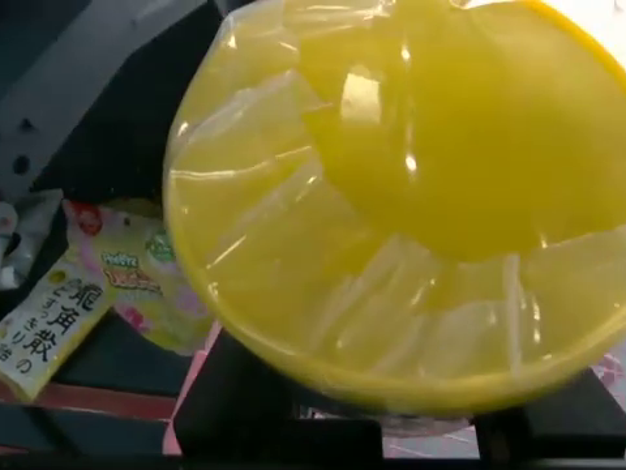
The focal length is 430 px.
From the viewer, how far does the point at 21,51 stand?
0.645ft

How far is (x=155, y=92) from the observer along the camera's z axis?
0.54 metres

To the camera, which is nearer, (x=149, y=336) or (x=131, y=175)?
(x=149, y=336)

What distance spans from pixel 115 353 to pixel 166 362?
7.4cm

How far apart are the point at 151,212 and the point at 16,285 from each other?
0.33 metres

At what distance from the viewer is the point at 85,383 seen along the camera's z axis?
0.56 metres

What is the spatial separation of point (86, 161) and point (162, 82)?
229mm

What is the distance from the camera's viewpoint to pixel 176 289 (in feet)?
1.48

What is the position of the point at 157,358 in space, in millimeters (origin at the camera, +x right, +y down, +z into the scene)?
(-197, 157, 558)

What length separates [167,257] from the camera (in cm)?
43.2

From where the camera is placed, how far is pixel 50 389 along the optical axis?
1.859ft

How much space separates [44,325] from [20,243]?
0.536ft

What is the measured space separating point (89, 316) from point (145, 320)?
115 millimetres

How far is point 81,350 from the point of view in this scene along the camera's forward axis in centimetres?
58.2

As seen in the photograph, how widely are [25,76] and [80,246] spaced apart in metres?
0.34

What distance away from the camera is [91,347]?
582 millimetres

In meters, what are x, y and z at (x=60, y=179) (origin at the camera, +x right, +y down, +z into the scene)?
(-0.410, -0.090, 0.725)

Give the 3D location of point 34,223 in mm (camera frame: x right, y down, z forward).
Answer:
(-431, -17, 691)

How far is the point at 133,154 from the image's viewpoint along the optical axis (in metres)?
0.63
